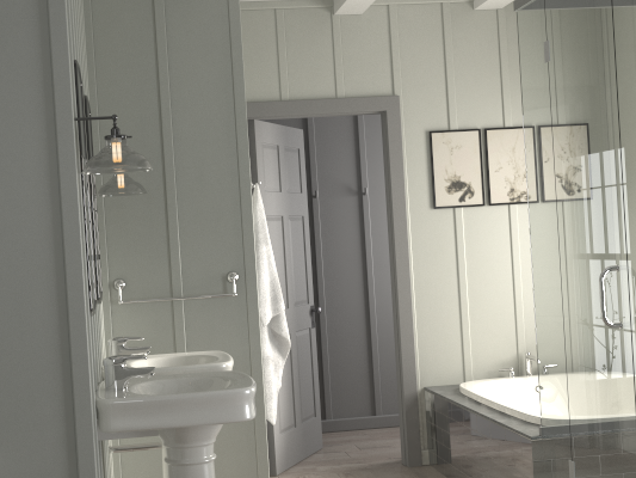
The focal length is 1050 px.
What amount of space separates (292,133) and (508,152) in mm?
1361

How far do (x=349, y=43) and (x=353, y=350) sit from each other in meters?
2.35

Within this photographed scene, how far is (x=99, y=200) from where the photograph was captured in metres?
4.97

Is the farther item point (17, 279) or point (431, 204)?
point (431, 204)

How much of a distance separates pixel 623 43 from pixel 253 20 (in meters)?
2.88

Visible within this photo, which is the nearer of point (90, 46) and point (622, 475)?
point (622, 475)

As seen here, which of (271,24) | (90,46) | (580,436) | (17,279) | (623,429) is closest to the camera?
(17,279)

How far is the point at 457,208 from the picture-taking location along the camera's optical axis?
6.35 m

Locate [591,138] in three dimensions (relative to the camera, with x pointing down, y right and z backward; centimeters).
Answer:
(-38, 102, -401)

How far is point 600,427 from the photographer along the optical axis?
408 centimetres

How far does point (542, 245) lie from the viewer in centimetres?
454

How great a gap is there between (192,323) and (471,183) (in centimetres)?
213

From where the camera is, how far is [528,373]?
635cm

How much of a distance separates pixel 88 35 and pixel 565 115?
2239mm

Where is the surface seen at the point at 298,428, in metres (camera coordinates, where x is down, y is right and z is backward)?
(1.18, -0.12, -6.56)

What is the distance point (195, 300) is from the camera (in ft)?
16.6

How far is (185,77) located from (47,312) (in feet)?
6.92

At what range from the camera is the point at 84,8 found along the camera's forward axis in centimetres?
497

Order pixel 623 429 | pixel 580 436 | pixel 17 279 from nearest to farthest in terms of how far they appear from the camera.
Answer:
1. pixel 17 279
2. pixel 623 429
3. pixel 580 436

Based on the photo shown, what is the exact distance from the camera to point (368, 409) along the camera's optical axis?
24.9ft

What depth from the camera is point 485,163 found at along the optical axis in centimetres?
639

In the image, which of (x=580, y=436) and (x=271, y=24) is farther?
(x=271, y=24)

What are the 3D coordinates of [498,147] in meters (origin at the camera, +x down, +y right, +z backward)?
(-0.54, 1.07, -6.39)
